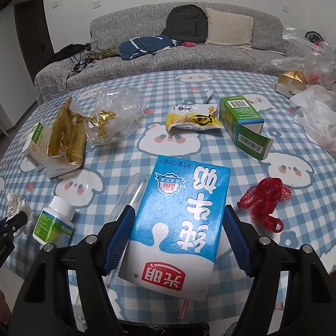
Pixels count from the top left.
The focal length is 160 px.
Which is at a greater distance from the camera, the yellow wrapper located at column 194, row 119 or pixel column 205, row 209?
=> The yellow wrapper located at column 194, row 119, I'd say.
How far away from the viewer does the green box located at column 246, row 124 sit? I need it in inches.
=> Close to 7.9in.
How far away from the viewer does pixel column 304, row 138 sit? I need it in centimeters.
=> 23.5cm, roughly.
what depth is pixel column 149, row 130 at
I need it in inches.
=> 11.0in from the camera.
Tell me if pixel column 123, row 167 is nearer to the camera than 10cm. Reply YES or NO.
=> NO
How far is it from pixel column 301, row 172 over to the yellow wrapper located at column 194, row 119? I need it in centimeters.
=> Looks like 20.3cm.
